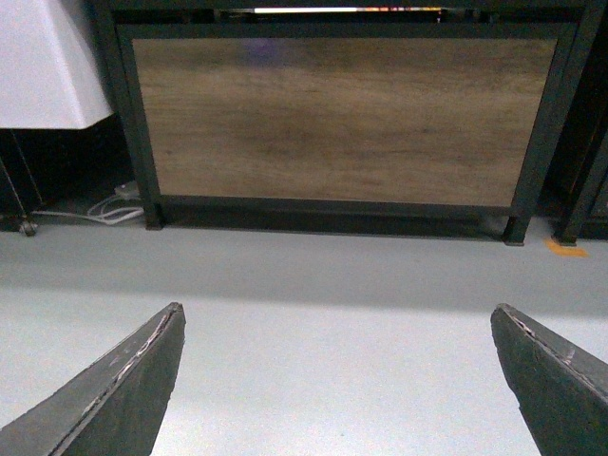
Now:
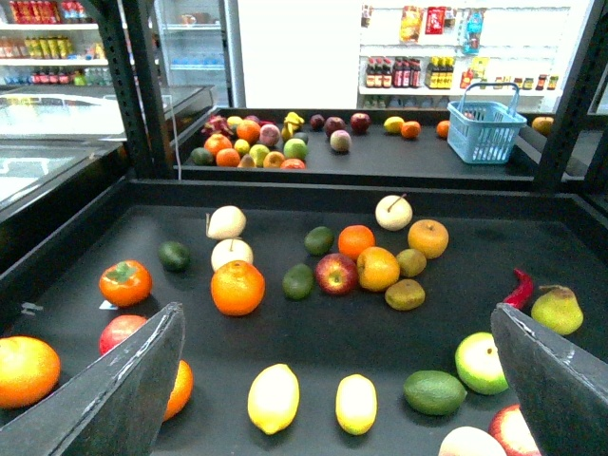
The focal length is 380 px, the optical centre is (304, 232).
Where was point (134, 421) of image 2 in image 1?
on the gripper
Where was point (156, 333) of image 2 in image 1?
on the gripper
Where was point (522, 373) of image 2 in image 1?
on the gripper
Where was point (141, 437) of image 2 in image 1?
on the gripper
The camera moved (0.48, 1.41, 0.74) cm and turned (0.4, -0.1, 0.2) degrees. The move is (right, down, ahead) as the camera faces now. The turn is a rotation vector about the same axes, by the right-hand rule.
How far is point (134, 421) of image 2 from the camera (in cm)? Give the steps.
In image 1: it moves with the camera, so can't triangulate
Estimated depth ≈ 7.6 cm
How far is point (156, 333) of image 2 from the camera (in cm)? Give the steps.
In image 1: it moves with the camera, so can't triangulate
Estimated depth ≈ 8.4 cm
